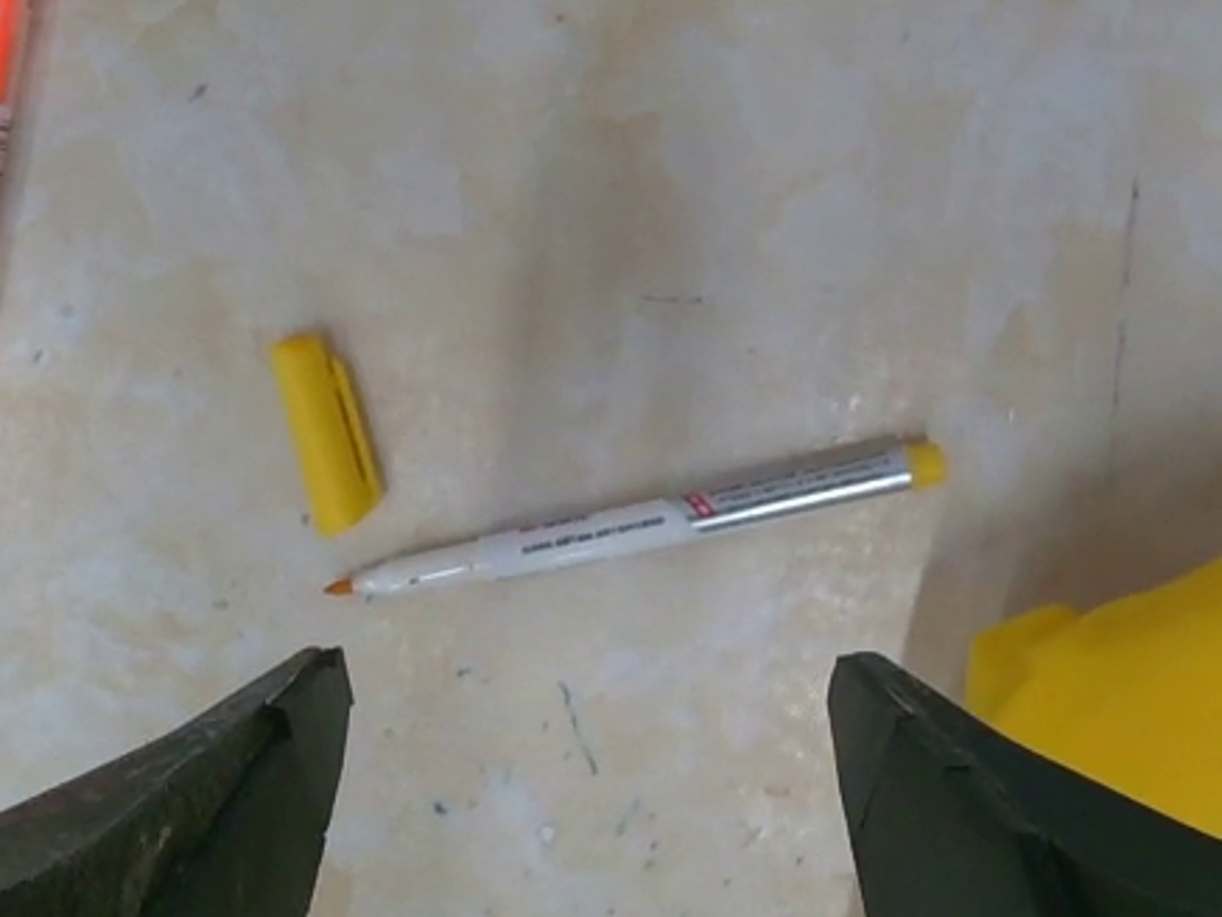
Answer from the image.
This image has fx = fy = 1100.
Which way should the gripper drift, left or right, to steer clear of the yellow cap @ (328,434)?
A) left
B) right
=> B
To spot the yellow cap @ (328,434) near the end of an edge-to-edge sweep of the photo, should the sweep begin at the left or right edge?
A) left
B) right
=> B
